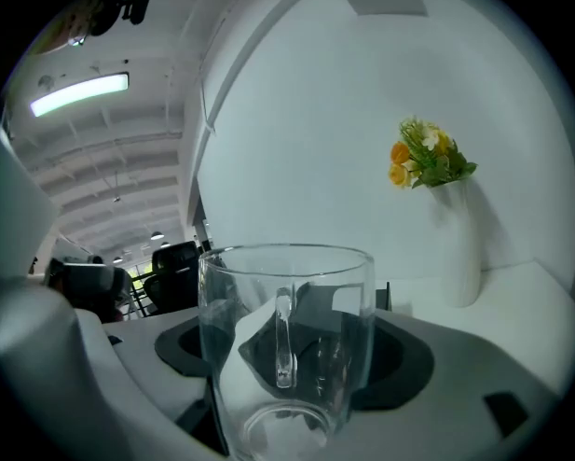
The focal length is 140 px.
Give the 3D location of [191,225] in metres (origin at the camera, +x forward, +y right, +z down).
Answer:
(3.728, -2.851, -0.159)

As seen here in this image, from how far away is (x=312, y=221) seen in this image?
1.746 ft

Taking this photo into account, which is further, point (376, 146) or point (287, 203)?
point (287, 203)

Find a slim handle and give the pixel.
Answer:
(283, 336)

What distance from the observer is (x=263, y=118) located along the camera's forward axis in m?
0.579

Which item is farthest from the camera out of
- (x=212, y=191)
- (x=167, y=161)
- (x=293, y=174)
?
(x=167, y=161)

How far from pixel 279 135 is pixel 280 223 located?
1.297ft

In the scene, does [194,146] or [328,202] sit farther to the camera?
[194,146]

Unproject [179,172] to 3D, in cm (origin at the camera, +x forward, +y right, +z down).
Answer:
(300.7, -281.5, -152.5)

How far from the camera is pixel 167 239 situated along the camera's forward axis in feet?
16.031

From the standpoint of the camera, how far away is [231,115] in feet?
2.527

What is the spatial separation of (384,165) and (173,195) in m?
5.341

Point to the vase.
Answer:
[458,244]

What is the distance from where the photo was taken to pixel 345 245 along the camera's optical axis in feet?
1.491

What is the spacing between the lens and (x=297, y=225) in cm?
59.5

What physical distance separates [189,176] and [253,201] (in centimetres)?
185.9

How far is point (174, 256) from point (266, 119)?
37.09 inches

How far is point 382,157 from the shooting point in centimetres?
30.6

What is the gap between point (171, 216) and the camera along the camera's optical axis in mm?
4545
